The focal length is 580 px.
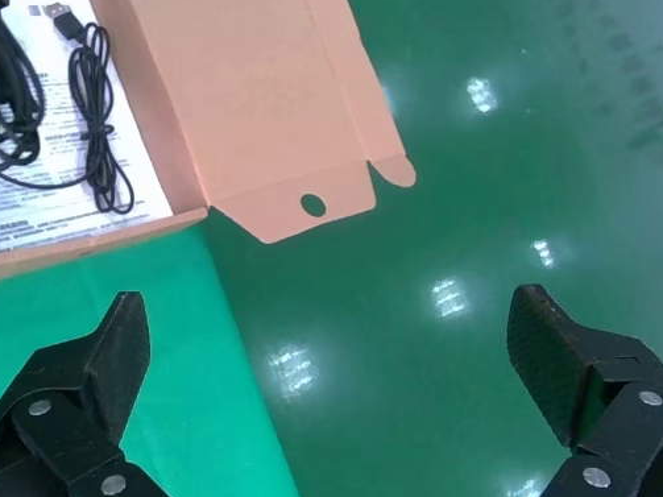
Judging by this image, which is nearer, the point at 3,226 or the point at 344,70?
the point at 3,226

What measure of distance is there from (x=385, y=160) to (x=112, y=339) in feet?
1.568

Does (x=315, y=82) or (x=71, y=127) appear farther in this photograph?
(x=315, y=82)

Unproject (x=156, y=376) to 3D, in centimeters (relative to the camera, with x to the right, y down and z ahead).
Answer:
(-13.6, 9.9, 43.0)

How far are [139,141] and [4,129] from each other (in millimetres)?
109

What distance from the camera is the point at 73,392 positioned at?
0.331 ft

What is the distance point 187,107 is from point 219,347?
0.196 m

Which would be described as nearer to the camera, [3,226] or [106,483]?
[106,483]

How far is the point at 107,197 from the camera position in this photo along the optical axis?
17.36 inches

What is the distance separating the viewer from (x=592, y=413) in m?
0.115

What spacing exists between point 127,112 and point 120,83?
2.6 cm

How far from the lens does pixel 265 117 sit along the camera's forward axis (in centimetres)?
48.8

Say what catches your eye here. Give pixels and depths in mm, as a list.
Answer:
- white printed leaflet (52, 197): 413 mm

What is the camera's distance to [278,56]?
0.515 meters

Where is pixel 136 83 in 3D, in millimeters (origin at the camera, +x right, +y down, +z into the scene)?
(-159, -134, 463)

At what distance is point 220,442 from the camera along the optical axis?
1.480ft

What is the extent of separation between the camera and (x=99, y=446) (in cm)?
8.6

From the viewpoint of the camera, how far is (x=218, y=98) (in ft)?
1.520
